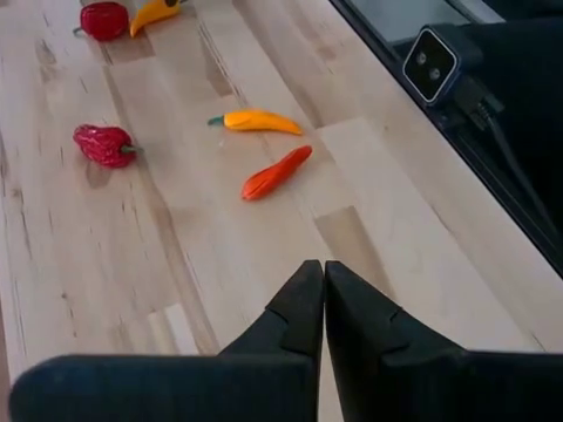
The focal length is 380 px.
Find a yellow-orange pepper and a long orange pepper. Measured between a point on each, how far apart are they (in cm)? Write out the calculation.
Yellow-orange pepper: at (245, 118), depth ~ 27.4 cm
Long orange pepper: at (266, 181), depth ~ 25.0 cm
Gap across the image ~ 5.0 cm
Depth gap = 27.4 - 25.0 = 2.4 cm
Straight-line distance = sqrt(gap across the image**2 + depth gap**2) = sqrt(5.0**2 + 2.4**2) = 5.5 cm
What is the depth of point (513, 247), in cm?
25.4
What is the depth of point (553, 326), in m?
0.229
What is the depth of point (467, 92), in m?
0.278
